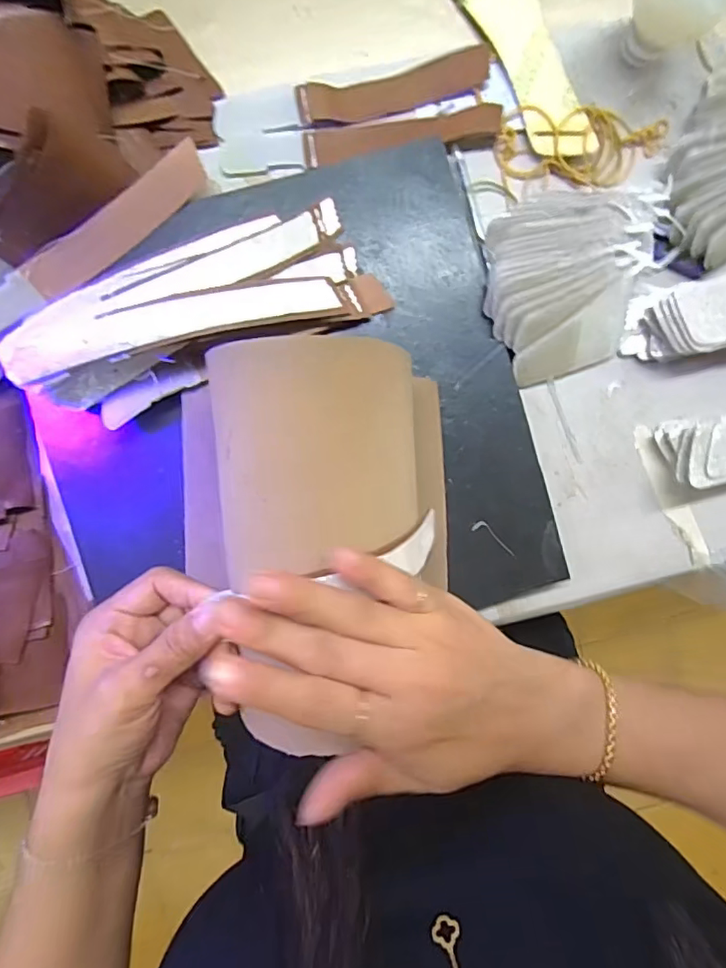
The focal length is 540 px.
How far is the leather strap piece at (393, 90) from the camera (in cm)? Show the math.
Endpoints: (298, 111), (490, 68)
Actual span ≈ 13.2 cm
Span in pixels = √((490 − 298)² + (111 − 68)²) = 197 px
Distance = focal length × actual span ÷ span in pixels = 540 × 13.2 ÷ 197 = 36.2 cm
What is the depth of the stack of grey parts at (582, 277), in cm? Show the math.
Endpoints: (552, 190), (552, 381)
Actual span ≈ 12.6 cm
Span in pixels = 381 − 190 = 191 px
Distance = focal length × actual span ÷ span in pixels = 540 × 12.6 ÷ 191 = 35.6 cm
